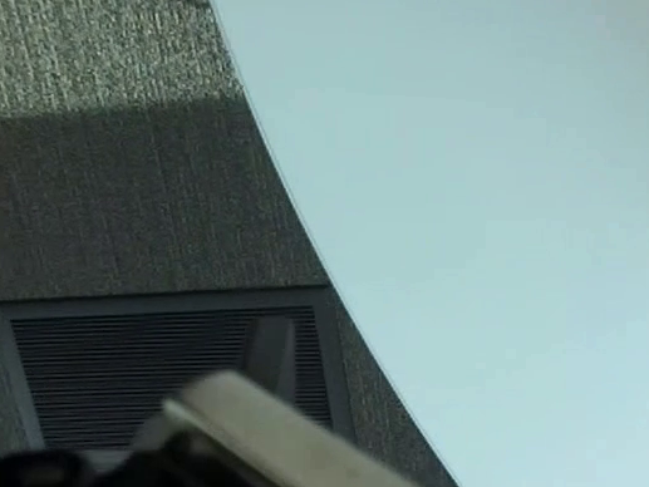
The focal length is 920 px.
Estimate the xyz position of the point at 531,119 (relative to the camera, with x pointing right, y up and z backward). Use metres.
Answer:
(0.049, 0.029, -0.215)

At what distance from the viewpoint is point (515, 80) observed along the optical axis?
213 mm

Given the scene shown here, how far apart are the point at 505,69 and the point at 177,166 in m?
0.901

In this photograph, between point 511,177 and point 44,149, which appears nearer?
point 511,177

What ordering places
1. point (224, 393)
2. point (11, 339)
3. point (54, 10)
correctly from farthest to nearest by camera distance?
point (11, 339)
point (54, 10)
point (224, 393)

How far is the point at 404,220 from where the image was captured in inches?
9.16

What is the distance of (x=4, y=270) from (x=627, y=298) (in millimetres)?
1071

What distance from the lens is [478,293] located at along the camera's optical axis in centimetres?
23.6

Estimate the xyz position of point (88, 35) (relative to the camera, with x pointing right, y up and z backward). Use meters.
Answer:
(-0.264, 0.234, -1.043)

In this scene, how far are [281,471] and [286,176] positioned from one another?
141mm

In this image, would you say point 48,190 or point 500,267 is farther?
point 48,190

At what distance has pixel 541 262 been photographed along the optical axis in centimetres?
22.9

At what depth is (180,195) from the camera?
43.33 inches

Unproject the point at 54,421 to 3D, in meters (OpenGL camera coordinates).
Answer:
(-0.362, -0.239, -1.266)

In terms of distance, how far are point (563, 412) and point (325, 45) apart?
11.4cm

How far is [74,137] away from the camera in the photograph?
109.6cm

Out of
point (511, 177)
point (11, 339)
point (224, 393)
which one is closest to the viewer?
point (224, 393)

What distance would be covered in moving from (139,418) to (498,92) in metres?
1.095

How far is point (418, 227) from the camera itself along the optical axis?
233 mm

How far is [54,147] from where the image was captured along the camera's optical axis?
3.625ft

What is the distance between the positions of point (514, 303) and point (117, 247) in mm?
957

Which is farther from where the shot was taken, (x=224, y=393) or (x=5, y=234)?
(x=5, y=234)

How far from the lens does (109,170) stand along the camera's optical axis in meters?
1.103
